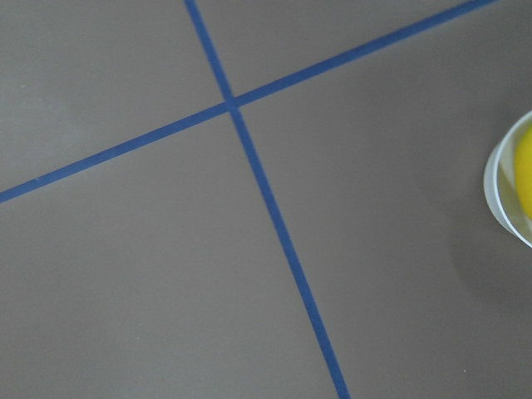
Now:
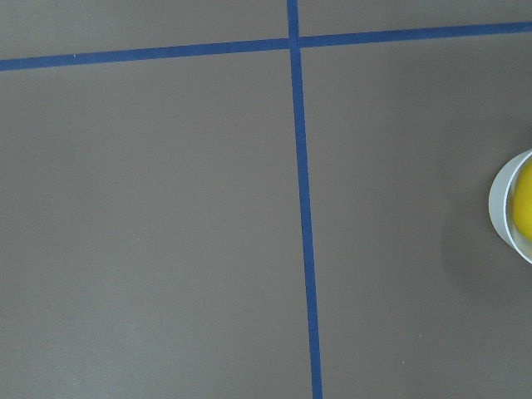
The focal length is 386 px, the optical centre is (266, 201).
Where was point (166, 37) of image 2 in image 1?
[113, 137]
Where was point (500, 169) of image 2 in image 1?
[487, 163]
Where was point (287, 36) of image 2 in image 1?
[222, 100]
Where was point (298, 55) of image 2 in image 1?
[239, 114]
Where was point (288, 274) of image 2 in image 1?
[294, 338]
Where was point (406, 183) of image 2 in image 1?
[388, 207]
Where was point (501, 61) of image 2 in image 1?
[447, 54]
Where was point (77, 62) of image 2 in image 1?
[40, 185]
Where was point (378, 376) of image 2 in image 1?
out of view
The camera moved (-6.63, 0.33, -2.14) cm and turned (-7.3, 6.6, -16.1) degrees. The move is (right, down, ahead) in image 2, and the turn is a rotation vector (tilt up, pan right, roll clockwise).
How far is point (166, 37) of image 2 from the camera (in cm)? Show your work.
Match in image 1: (113, 137)
Lens distortion: small
Corrected for the turn = (113, 137) rotated by (7.3, -6.6, 16.1) degrees = (86, 30)
Shift in x = 86 - 166 = -80 px
Pixels from centre = 86 - 266 = -180 px
Depth = (focal length · move right - pixels from centre · move ahead) / shift = (386 · (-6.63) - (-180) · (-2.14)) / (-80) = (-2559.18 - 385.2) / (-80) = -2944.38 / (-80) = 36.8 cm
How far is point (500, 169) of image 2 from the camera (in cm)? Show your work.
Match in image 1: (487, 163)
Lens distortion: small
Corrected for the turn = (487, 163) rotated by (7.3, -6.6, 16.1) degrees = (442, 171)
Shift in x = 442 - 500 = -58 px
Pixels from centre = 442 - 266 = 176 px
Depth = (focal length · move right - pixels from centre · move ahead) / shift = (386 · (-6.63) - 176 · (-2.14)) / (-58) = (-2559.18 - (-376.64)) / (-58) = -2182.54 / (-58) = 37.6 cm
